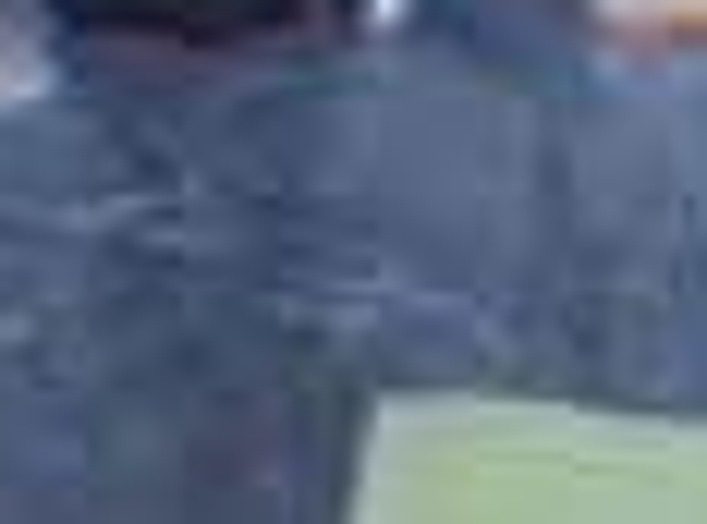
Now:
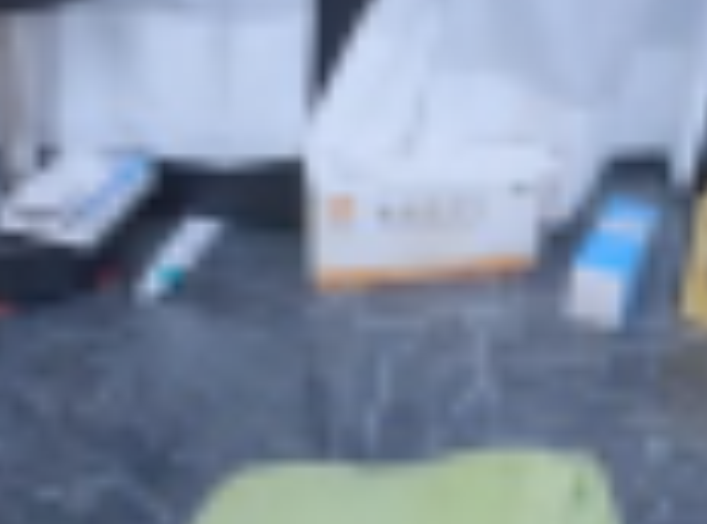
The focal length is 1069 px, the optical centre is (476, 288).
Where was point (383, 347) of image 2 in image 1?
out of view
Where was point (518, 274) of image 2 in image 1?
out of view
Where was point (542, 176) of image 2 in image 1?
out of view
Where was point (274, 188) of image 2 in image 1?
out of view
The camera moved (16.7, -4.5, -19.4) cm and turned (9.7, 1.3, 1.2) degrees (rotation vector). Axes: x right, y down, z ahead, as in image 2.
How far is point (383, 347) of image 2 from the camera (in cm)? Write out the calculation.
Match in image 1: out of view, so can't triangulate
Depth ≈ 70.7 cm
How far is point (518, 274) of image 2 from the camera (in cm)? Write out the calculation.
Match in image 1: out of view, so can't triangulate
Depth ≈ 80.2 cm
